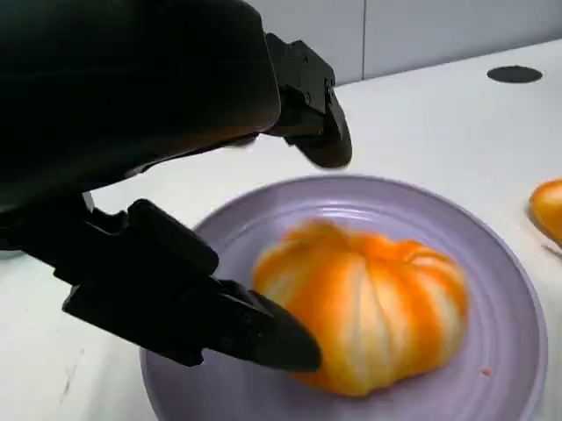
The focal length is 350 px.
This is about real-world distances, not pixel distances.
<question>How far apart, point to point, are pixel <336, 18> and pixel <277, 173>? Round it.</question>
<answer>Approximately 18 centimeters</answer>
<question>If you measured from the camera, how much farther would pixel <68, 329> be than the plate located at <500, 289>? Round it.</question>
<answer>Approximately 5 centimeters</answer>
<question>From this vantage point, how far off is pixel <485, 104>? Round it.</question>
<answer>Approximately 32 centimeters</answer>
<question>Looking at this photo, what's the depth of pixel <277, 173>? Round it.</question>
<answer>Approximately 30 centimeters</answer>
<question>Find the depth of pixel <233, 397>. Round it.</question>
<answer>Approximately 16 centimeters</answer>
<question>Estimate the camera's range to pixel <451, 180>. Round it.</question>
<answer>Approximately 25 centimeters</answer>
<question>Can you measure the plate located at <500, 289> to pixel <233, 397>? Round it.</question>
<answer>Approximately 14 centimeters</answer>
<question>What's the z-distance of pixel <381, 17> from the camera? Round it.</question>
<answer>Approximately 36 centimeters</answer>
